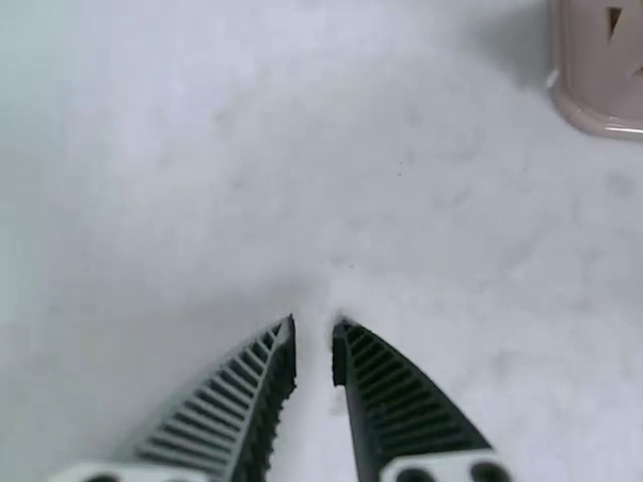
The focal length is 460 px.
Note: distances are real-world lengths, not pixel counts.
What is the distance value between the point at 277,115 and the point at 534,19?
10.9 cm

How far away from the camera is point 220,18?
0.575 feet

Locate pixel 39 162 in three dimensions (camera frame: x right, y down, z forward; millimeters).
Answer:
(-99, -27, 168)

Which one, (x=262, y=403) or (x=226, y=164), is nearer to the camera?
(x=262, y=403)

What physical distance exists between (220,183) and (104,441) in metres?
0.097

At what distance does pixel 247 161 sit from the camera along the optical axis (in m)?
0.170

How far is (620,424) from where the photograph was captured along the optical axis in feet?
0.532

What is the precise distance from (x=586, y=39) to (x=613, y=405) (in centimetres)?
13.4

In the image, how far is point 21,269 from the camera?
163mm

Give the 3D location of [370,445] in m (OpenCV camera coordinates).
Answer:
(0.011, 0.039, 0.085)

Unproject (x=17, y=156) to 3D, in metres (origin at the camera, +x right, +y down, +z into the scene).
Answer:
(-0.108, -0.029, 0.169)

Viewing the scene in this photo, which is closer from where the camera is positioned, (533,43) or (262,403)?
(262,403)

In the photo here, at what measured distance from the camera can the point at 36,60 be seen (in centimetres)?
17.0

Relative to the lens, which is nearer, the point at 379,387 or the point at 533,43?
the point at 379,387

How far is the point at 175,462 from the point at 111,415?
0.302ft

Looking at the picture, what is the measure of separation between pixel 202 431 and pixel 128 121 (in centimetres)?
12.3

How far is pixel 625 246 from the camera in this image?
0.560ft

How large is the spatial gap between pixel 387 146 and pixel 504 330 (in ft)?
0.262

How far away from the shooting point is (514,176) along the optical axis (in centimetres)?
17.3

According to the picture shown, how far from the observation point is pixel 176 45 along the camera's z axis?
17.2 cm

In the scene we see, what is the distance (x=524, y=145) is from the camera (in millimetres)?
174
